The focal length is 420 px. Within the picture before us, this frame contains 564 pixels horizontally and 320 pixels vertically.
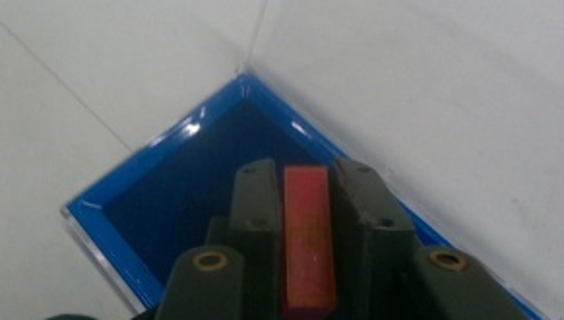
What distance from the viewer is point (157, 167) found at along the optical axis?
0.473 feet

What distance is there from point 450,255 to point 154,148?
0.343 ft

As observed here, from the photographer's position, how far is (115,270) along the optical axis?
12.8cm

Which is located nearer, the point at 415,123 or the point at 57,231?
the point at 57,231

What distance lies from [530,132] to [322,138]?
0.295ft

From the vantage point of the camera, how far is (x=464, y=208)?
0.519ft

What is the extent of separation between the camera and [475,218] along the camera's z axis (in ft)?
0.51

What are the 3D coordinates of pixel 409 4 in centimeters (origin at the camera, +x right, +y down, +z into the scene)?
(6.1, -7.4, 20.6)

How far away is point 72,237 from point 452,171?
0.473ft

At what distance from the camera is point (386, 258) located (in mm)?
75

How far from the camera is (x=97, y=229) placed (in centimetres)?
13.3

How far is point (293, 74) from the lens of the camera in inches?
7.27

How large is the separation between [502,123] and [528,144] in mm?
13

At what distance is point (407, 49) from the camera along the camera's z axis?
0.19 meters

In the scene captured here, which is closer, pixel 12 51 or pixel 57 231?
pixel 57 231

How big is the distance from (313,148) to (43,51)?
132 mm

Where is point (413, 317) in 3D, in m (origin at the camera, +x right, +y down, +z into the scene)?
(0.022, 0.026, 0.070)

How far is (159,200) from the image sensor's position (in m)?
0.14

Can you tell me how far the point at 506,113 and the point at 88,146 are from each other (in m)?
0.17

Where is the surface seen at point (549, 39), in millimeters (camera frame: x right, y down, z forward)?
(122, -55, 199)
